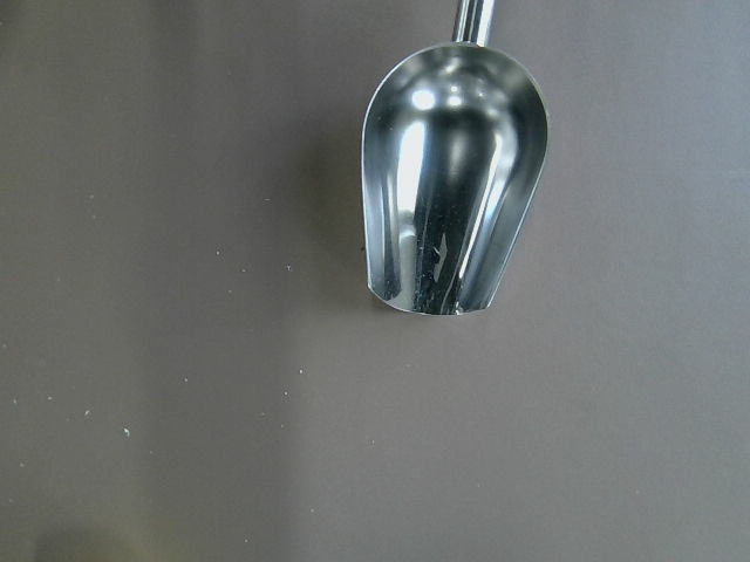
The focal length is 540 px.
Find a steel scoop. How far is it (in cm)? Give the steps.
Location: (455, 176)
Opposite edges: (361, 157), (544, 157)
Size in pixels = 544 − 361 = 183 px
True size ≈ 9.5 cm
Distance = focal length × true size / size in pixels = 540 × 9.5 / 183 = 28.0 cm
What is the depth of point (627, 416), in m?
0.33
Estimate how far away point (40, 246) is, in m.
0.33
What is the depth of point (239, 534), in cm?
33.3
